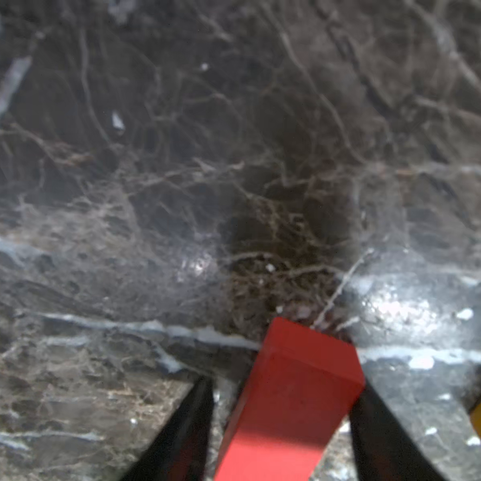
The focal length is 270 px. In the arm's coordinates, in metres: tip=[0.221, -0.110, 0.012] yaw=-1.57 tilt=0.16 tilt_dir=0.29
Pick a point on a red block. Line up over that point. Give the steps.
Red block: at (289, 399)
Going straight down, the gripper lands at: (276, 386)
Gap right in the image ≈ 0.005 m
Gap up in the image ≈ 0.009 m (as if seen from straight overhead; perspective puts the point's pixel below the landing spot)
Image right, in the arm's axes = (cos(yaw), sin(yaw)) = (cos(-1.57), sin(-1.57)) = (0.001, -1.000)
Image up, in the arm's axes = (-sin(yaw), cos(yaw)) = (1.000, 0.001)
Move = gap right × image right + gap up × image up = 0.005 × (0.001, -1.000) + 0.009 × (1.000, 0.001) = (0.009, -0.005) m
Goal = tip + move = (0.221, -0.110) + (0.009, -0.005) = (0.230, -0.115) m
Distance to move = √(0.009² + (-0.005)²) = 0.010 m
Lined up to begin with (within 0.02 m)? 0.010 < 0.02, so yes
